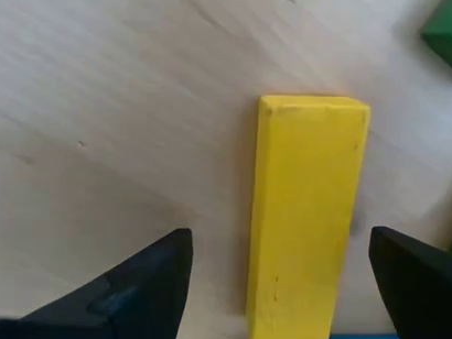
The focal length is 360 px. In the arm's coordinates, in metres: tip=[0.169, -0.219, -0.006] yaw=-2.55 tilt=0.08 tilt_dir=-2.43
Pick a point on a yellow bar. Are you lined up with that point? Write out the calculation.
Yellow bar: pixel (303, 217)
Spot straight below the gripper: (276, 246)
Offset right in the image ≈ 0.004 m
Offset up in the image ≈ 0.015 m
Image right, in the arm's axes = (cos(yaw), sin(yaw)) = (cos(-2.55), sin(-2.55)) = (-0.830, -0.558)
Image up, in the arm's axes = (-sin(yaw), cos(yaw)) = (0.558, -0.830)
Move = offset right * image right + offset up * image up = 0.004 * (-0.830, -0.558) + 0.015 * (0.558, -0.830) = (0.005, -0.015) m
Target = tip + move = (0.169, -0.219) + (0.005, -0.015) = (0.174, -0.234) m
Length of the move = sqrt(0.005^2 + (-0.015)^2) = 0.016 m
Lined up (within 0.02 m)? 0.016 < 0.02, so yes
